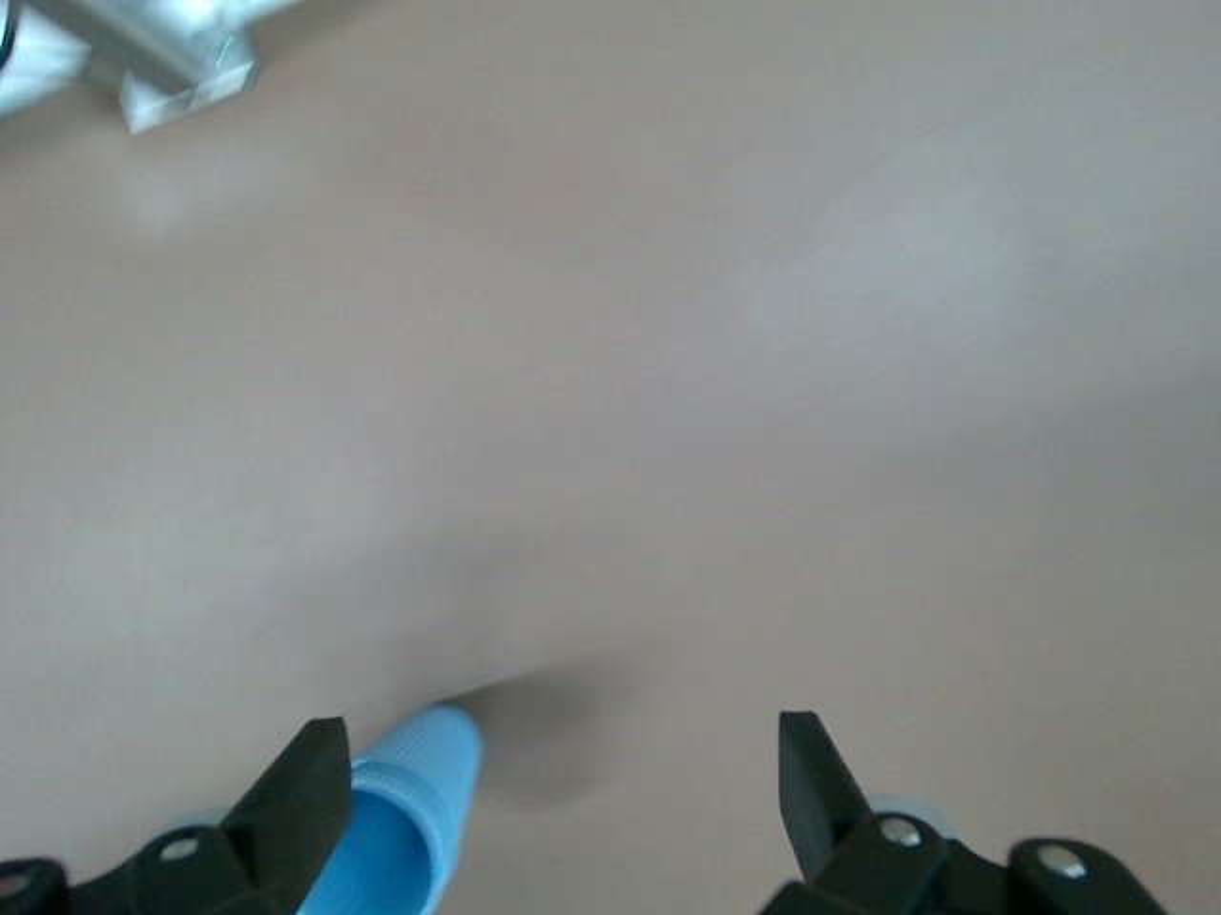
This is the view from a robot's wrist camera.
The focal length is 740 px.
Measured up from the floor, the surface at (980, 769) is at 0 cm.
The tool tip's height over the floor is 29 cm.
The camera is 45 cm above the floor.
